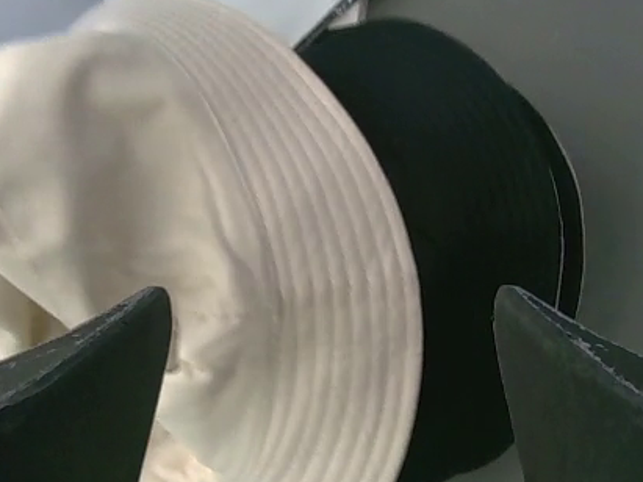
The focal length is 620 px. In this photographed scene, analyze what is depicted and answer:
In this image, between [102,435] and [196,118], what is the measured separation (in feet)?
0.44

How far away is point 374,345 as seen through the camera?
213mm

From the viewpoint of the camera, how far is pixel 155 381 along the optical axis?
0.452 feet

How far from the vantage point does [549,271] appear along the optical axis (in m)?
0.29

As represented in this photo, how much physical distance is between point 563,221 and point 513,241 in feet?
0.09

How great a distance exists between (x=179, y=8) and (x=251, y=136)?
0.272 ft

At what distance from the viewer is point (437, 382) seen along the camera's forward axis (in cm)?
29.6

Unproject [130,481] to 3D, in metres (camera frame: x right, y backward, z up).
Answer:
(-0.037, -0.123, -0.047)

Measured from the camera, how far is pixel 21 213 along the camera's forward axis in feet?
0.58

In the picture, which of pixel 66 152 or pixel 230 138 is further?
pixel 230 138

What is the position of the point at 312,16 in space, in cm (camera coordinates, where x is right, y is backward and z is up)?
(-0.8, -51.5, 19.1)

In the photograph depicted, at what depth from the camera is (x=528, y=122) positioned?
304mm

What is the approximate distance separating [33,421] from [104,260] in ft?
0.38

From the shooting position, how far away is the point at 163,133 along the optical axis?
0.21 m

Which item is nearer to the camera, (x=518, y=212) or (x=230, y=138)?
(x=230, y=138)

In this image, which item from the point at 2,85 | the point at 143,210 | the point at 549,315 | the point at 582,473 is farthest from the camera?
the point at 143,210

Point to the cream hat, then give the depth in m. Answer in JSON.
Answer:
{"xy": [160, 227], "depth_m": 0.209}

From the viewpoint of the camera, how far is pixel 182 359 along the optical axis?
21.0 centimetres
